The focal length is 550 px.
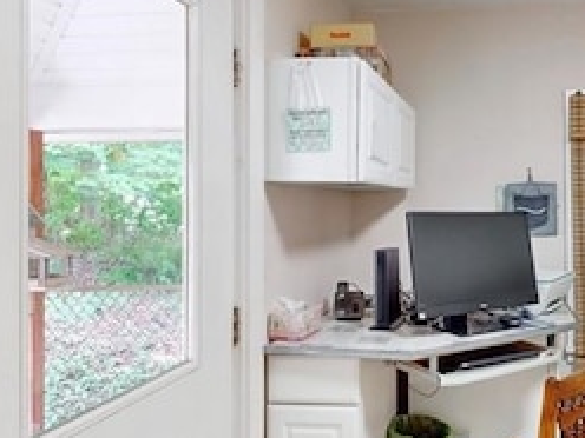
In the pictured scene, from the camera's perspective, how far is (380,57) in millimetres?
2191

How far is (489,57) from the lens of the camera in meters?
2.59

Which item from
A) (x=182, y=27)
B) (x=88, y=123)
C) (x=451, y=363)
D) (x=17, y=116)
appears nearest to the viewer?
(x=17, y=116)

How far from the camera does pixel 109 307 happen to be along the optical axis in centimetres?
129

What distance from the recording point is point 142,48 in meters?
1.37

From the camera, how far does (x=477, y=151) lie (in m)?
2.63

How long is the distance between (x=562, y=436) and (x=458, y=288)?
0.59 m

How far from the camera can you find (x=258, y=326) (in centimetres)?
175

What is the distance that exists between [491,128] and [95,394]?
2.09 m

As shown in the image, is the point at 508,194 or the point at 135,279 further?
the point at 508,194

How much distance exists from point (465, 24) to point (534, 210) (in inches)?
39.8

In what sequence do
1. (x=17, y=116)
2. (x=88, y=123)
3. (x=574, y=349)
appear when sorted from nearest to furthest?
(x=17, y=116), (x=88, y=123), (x=574, y=349)

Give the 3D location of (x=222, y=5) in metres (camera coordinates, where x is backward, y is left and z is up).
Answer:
(-1.64, 0.17, 0.60)

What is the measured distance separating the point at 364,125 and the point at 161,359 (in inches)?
36.8

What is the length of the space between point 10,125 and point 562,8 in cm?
245

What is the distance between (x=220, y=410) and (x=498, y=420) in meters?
1.10

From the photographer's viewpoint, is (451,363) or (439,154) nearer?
(451,363)

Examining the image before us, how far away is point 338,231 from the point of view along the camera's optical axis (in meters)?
2.68

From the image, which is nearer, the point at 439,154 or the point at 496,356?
the point at 496,356

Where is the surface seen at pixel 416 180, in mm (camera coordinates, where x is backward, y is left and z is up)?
(-2727, -657, 199)

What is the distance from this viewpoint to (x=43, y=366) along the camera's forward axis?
112 cm

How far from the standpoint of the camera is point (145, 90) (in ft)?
4.51

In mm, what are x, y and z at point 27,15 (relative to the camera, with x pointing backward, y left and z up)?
(-1068, 417, 346)
